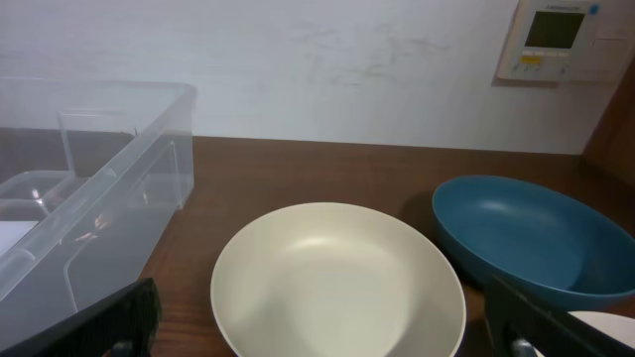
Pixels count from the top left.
> Find the distance between point (357, 96) and the camera. Answer in millimeters.
It's roughly 582 mm from the lens.
> Report the depth value at point (428, 75). Answer in millimeters.
It's 563 mm away.
> Check: point (186, 312) nearer than 200 mm to camera?
Nope
